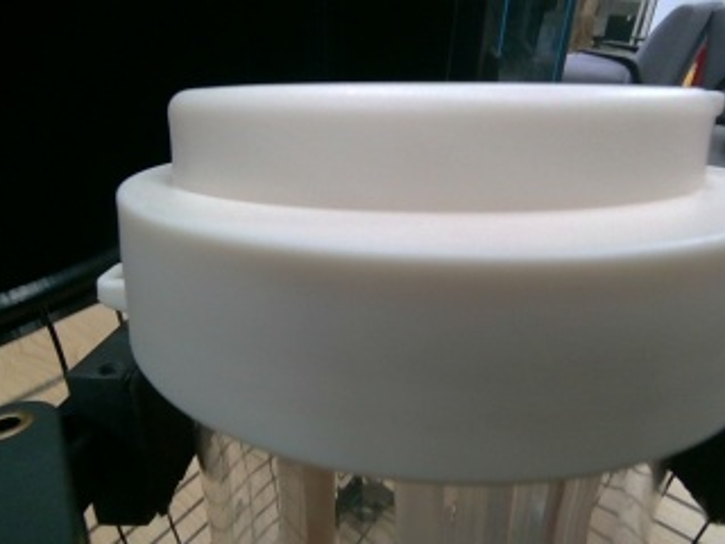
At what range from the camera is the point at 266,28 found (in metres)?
1.149

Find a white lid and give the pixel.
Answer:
[449, 282]

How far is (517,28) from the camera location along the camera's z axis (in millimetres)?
1314

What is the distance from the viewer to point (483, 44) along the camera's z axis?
114.5cm

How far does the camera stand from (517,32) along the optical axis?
4.337 ft

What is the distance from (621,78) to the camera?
277.2 centimetres

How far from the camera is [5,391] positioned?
0.988ft

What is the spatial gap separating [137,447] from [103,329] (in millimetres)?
307

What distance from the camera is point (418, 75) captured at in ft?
3.789

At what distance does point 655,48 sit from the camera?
110.89 inches

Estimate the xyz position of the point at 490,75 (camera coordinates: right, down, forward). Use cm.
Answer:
(31.9, -48.9, 121.7)

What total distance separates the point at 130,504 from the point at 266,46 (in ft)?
4.082

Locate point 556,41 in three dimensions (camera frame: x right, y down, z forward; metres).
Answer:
(0.622, -0.738, 1.558)
